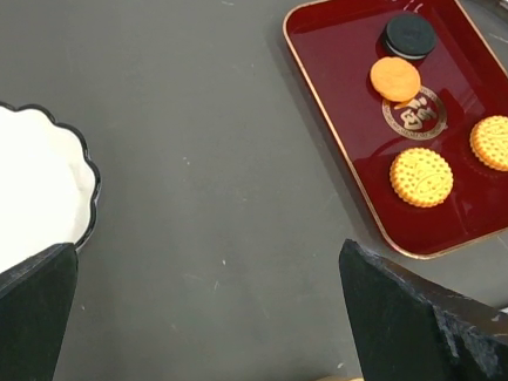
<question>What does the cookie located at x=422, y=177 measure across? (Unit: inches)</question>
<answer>It measures about 1.9 in.</answer>
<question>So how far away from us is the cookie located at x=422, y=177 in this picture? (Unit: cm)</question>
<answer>About 35.2 cm.</answer>
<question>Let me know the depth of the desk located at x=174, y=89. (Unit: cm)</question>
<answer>It's about 38.8 cm away.</answer>
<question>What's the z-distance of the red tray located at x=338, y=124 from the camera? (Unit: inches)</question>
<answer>About 14.9 in.</answer>
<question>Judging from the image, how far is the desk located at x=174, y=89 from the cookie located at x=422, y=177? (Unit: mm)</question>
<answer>Roughly 211 mm in a straight line.</answer>
